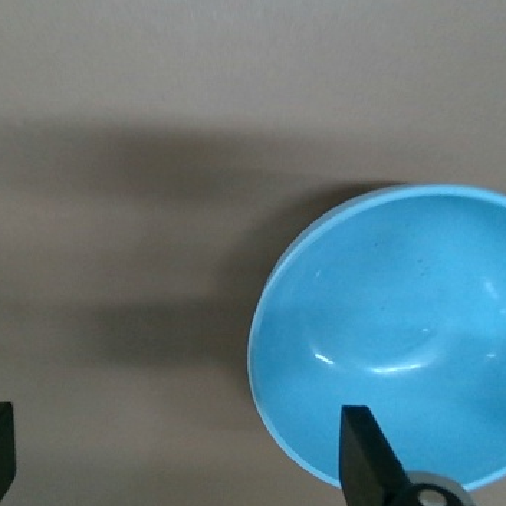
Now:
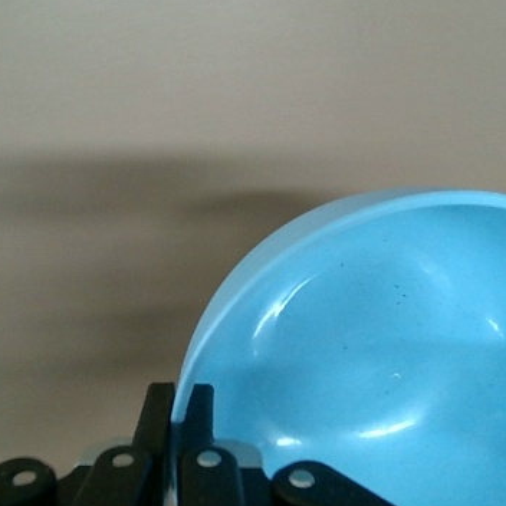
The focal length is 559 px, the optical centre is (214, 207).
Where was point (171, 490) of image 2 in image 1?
on the gripper
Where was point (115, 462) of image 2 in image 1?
on the gripper
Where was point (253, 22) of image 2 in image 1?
out of view
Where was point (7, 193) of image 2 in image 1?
[269, 129]
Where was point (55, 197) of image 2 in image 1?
[318, 138]
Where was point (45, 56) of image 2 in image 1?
out of view
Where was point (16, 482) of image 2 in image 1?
on the gripper
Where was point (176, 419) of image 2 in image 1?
on the gripper
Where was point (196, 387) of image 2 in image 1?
on the gripper
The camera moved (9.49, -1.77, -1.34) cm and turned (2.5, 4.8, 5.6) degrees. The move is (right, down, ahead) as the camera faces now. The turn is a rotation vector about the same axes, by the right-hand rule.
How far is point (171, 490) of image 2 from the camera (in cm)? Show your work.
Match in image 1: it moves with the camera, so can't triangulate
Depth ≈ 14.1 cm
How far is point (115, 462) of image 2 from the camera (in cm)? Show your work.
Match in image 1: it moves with the camera, so can't triangulate
Depth ≈ 11.6 cm
